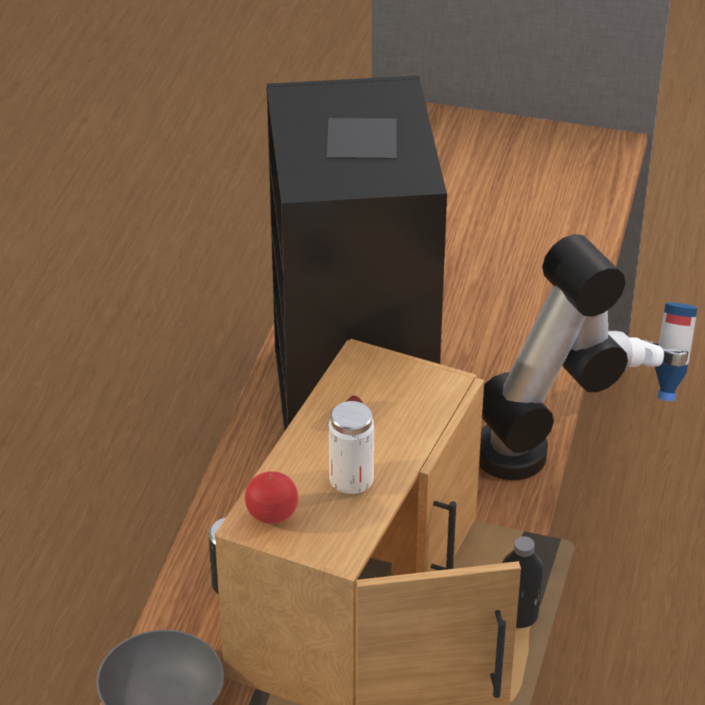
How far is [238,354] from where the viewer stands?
14.686 feet

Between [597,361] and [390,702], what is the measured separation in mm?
689

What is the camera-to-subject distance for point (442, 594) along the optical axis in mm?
2710

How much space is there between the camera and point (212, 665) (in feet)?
9.585

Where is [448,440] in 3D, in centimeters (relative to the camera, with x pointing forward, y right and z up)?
(289.5, 14.2, -13.1)

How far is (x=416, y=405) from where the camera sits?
2.953 metres

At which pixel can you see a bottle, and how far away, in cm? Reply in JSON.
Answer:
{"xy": [675, 340], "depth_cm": 332.7}

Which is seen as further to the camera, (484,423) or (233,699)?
(484,423)

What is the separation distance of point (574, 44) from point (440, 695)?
1607mm

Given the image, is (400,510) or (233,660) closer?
(233,660)

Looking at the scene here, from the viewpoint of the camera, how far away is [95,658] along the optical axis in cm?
378.8

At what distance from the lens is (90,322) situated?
456.2cm

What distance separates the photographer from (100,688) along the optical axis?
9.430ft

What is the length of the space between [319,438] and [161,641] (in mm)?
397

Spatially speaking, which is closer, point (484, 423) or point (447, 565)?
point (447, 565)

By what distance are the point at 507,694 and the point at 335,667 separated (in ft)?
0.867

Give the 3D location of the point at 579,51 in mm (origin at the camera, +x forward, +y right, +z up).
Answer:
(3962, 461, 610)

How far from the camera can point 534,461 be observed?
3254mm
